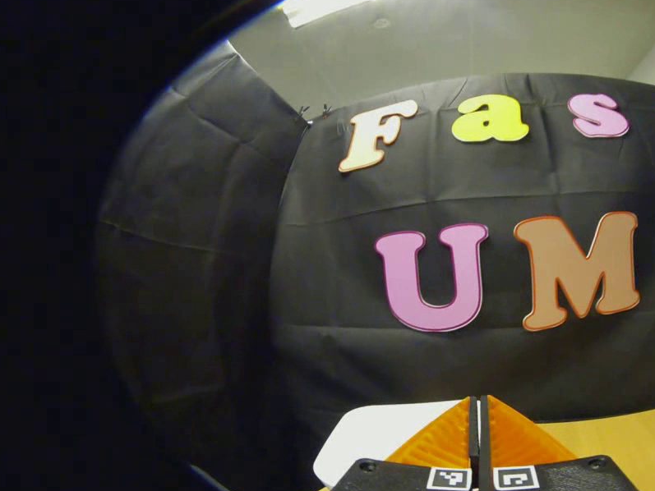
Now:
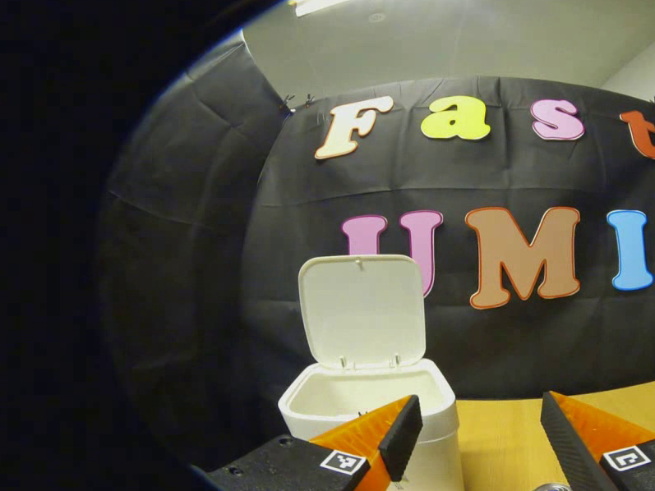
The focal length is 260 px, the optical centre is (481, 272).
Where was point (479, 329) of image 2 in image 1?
[533, 352]
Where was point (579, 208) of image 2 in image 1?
[636, 211]
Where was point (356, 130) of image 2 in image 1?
[381, 139]
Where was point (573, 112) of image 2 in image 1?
[613, 107]
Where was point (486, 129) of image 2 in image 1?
[524, 129]
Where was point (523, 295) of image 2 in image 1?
[581, 312]
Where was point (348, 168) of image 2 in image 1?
[376, 180]
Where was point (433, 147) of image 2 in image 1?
[468, 152]
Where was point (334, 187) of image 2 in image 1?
[364, 202]
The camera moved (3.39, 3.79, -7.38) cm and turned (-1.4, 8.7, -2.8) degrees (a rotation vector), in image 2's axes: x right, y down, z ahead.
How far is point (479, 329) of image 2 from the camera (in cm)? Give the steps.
In image 1: (533, 352)
Lens distortion: too large to triangulate
Estimated depth ≈ 73.3 cm
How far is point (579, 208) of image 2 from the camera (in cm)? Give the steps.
In image 1: (636, 211)
Lens distortion: too large to triangulate
Estimated depth ≈ 71.6 cm
